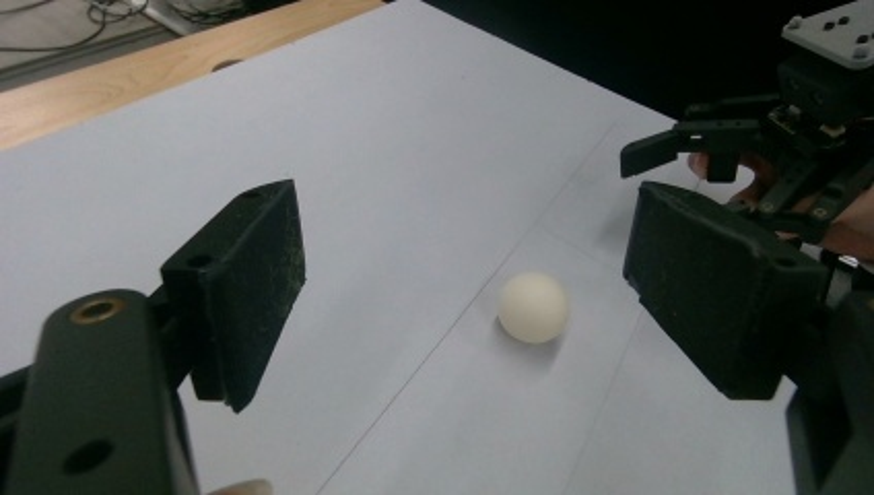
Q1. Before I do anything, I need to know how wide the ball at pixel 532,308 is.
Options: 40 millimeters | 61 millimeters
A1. 40 millimeters

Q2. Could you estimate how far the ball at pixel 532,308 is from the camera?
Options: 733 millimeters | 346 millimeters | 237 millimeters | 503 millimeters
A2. 237 millimeters

